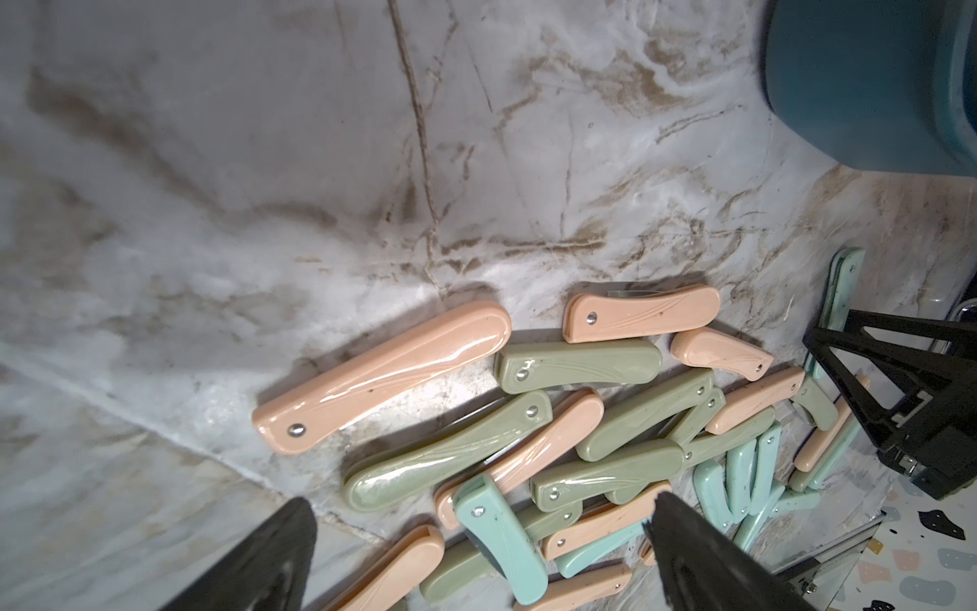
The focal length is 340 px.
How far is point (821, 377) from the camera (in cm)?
29.3
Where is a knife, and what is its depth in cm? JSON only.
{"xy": [469, 332], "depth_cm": 13.5}
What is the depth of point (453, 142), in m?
0.120
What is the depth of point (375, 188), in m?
0.115
